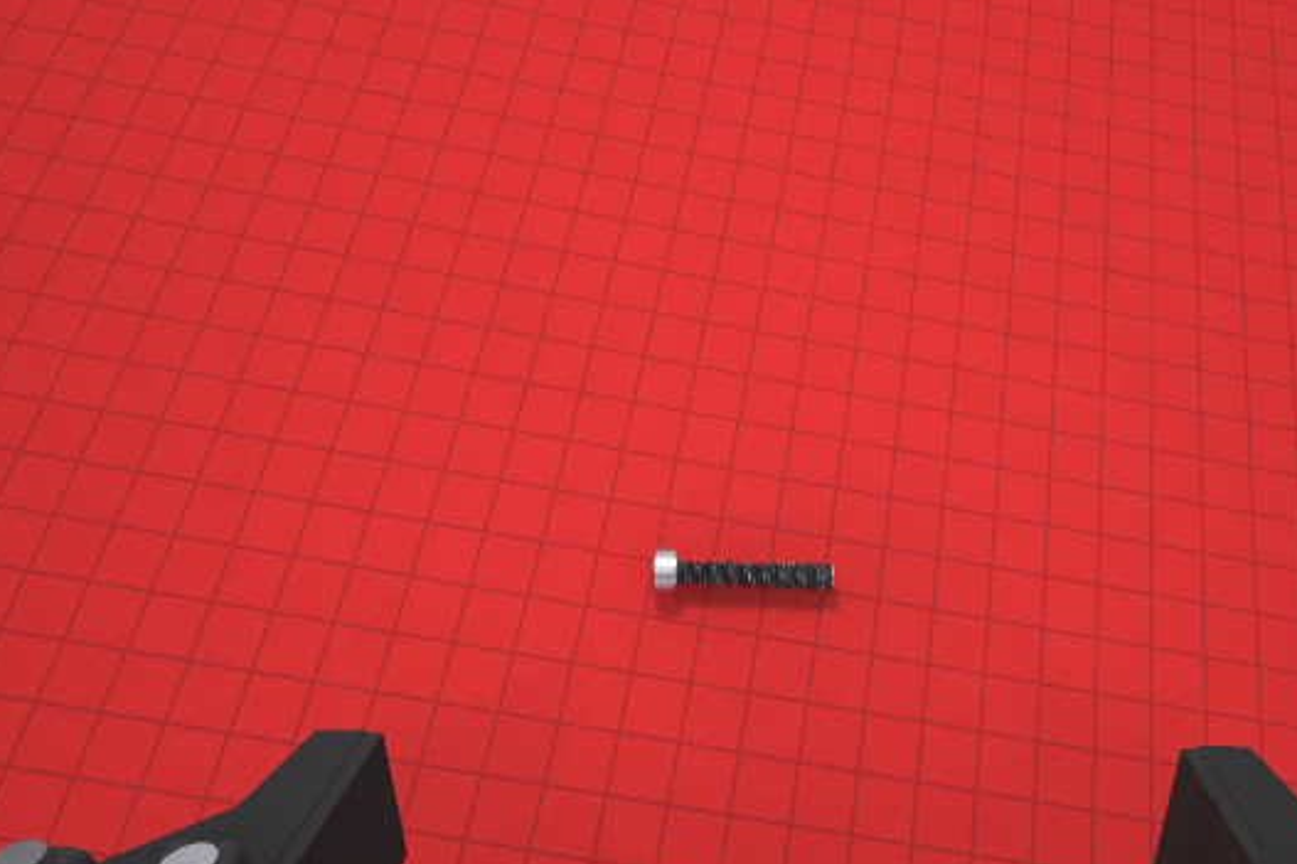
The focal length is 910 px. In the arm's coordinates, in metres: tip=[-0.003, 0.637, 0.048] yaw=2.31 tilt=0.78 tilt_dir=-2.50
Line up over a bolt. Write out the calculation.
Bolt: at (737, 574)
Spot straight below the gripper: (741, 825)
Offset right in the image ~ -0.003 m
Offset up in the image ~ 0.047 m
Image right, in the arm's axes = (cos(yaw), sin(yaw)) = (cos(2.31), sin(2.31)) = (-0.674, 0.739)
Image up, in the arm's axes = (-sin(yaw), cos(yaw)) = (-0.739, -0.674)
Move = offset right * image right + offset up * image up = -0.003 * (-0.674, 0.739) + 0.047 * (-0.739, -0.674) = (-0.033, -0.034) m
Target = tip + move = (-0.003, 0.637) + (-0.033, -0.034) = (-0.036, 0.603) m
Distance to move = sqrt((-0.033)**2 + (-0.034)**2) = 0.047 m
Already lined up (within 0.02 m)? 0.047 >= 0.02, so no
